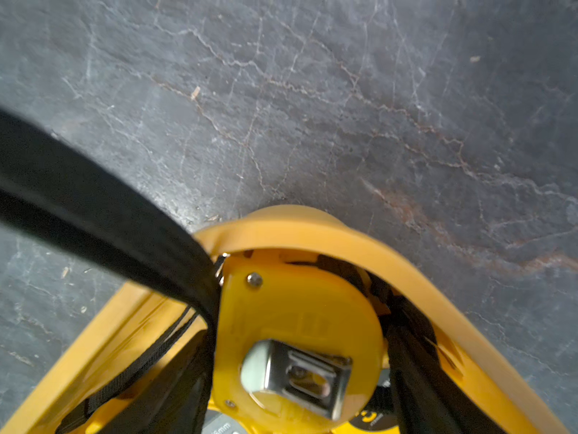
### distance from camera to the surface at x=129, y=153?
Approximately 119 millimetres

### Looking at this photo, what's the depth of the surface at x=419, y=133?
Approximately 109 millimetres

### Tell which is farther away: the surface at x=182, y=414 or the surface at x=239, y=174.
The surface at x=239, y=174

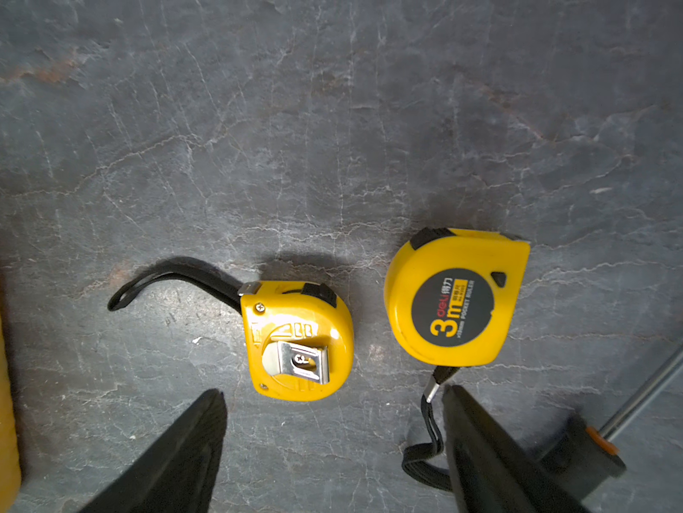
### distance from camera to the surface at x=42, y=361?
Approximately 185 millimetres

### Looking at this photo, what's the depth of the surface at x=209, y=156?
Approximately 141 millimetres

### Tell which is farther away: the surface at x=608, y=46 or the surface at x=91, y=448.
The surface at x=91, y=448

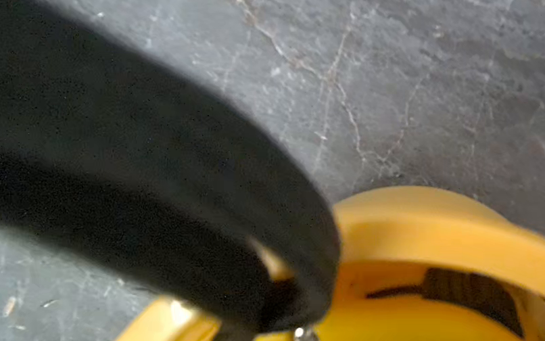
### distance from camera to the surface at x=420, y=74?
Approximately 114 millimetres

### Looking at this photo, what's the depth of the surface at x=376, y=10?
Approximately 115 millimetres

### Tell which is farther away: the surface at x=130, y=319 or the surface at x=476, y=5.
The surface at x=130, y=319

